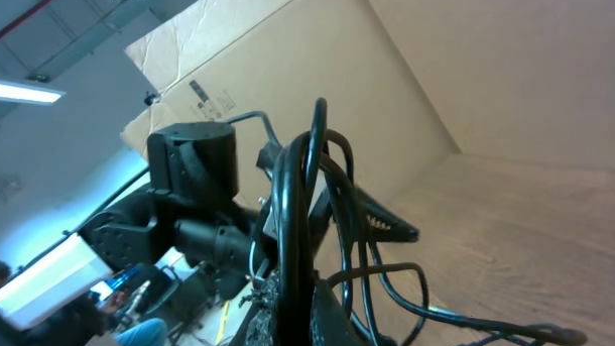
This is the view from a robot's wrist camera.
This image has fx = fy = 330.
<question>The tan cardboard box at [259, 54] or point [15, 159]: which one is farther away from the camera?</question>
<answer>point [15, 159]</answer>
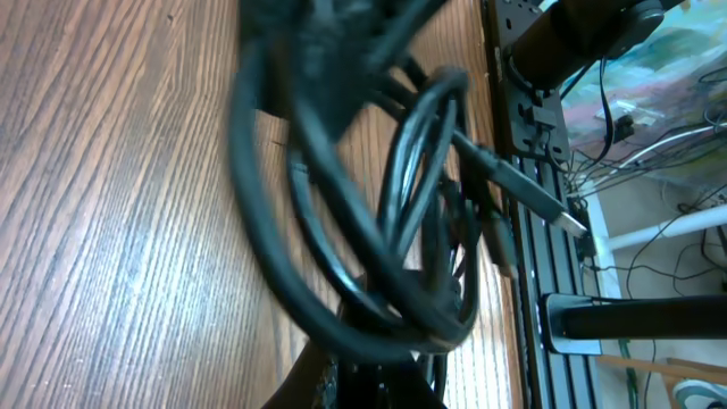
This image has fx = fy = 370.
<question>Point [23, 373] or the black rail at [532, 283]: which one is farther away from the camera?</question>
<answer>black rail at [532, 283]</answer>
